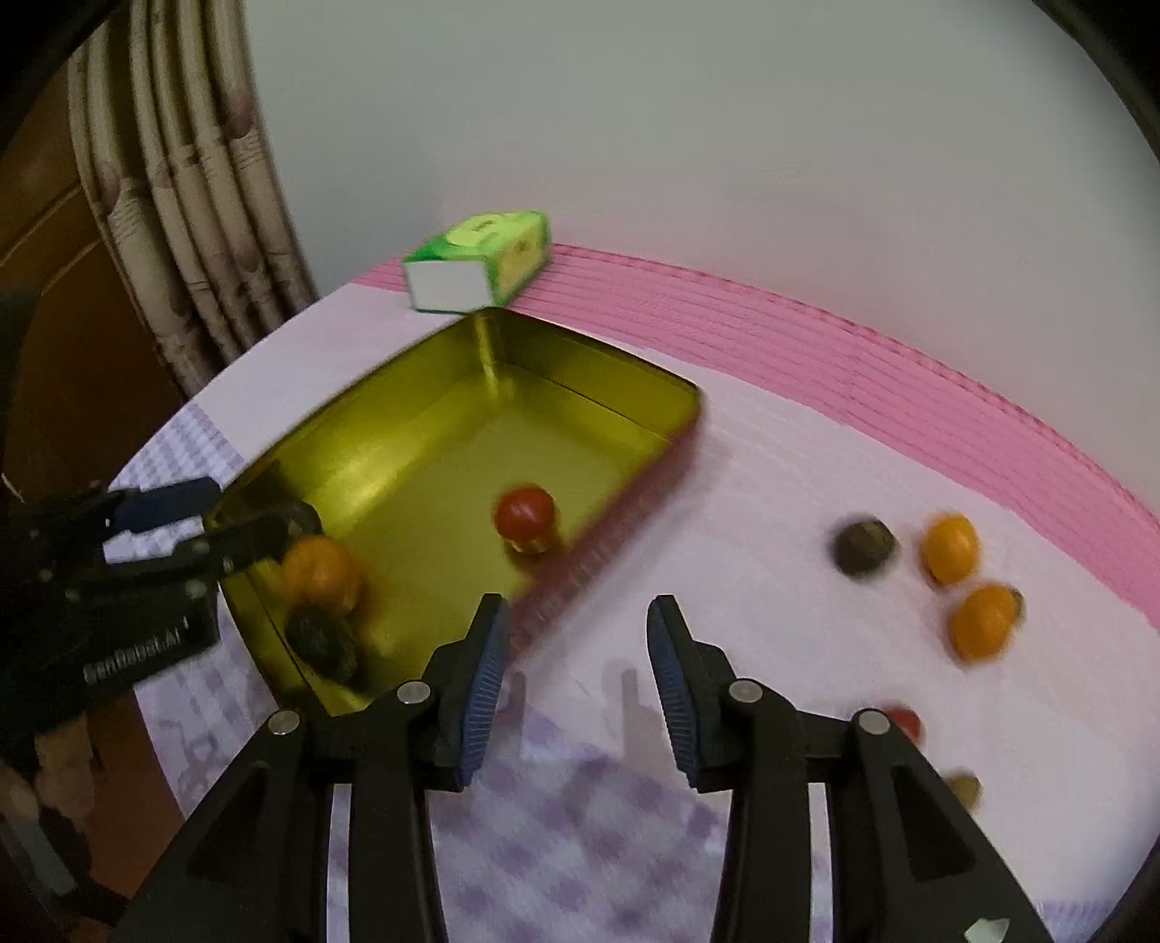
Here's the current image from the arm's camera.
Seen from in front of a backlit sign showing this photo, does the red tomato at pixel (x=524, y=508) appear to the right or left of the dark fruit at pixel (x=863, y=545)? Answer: left
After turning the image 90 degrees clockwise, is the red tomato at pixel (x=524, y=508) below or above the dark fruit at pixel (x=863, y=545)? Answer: above
